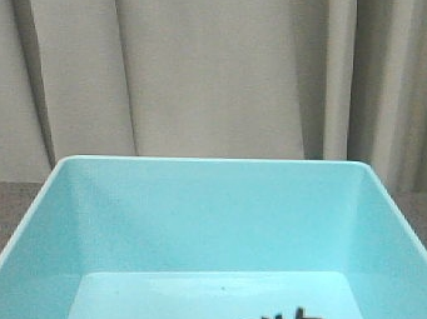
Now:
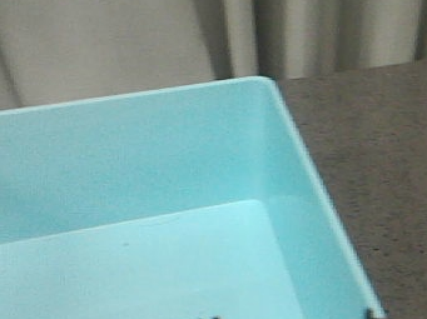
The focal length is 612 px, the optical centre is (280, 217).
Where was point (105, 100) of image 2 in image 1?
[232, 161]
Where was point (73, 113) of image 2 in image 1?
[204, 167]
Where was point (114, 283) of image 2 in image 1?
[206, 318]
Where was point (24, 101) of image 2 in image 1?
hidden
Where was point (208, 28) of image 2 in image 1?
[311, 136]
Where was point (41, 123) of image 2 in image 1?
[177, 171]
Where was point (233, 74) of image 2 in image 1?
hidden
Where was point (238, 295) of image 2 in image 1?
out of view
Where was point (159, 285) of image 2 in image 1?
out of view
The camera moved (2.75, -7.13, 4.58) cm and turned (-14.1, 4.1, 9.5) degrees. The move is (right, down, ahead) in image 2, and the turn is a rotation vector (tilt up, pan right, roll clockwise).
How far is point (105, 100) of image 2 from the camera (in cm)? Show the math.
Match in image 1: (232, 161)
Lens distortion: small
Without the rotation = (232, 161) rotated by (14.1, -4.1, -9.5) degrees = (162, 15)
Disparity in y = 15 − 100 = -85 px
Pixels from centre = 15 − 217 = -202 px
Depth = (focal length × move down − pixels from centre × move ahead) / disparity = (612 × (-7.13) − (-202) × 4.58) / (-85) = (-4363.56 − (-925.16)) / (-85) = -3438.4 / (-85) = 40.5 cm
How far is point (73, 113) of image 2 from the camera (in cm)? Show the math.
Match in image 1: (204, 167)
Lens distortion: small
Without the rotation = (204, 167) rotated by (14.1, -4.1, -9.5) degrees = (133, 26)
Disparity in y = 26 − 113 = -87 px
Pixels from centre = 26 − 217 = -191 px
Depth = (focal length × move down − pixels from centre × move ahead) / disparity = (612 × (-7.13) − (-191) × 4.58) / (-87) = (-4363.56 − (-874.78)) / (-87) = -3488.78 / (-87) = 40.1 cm
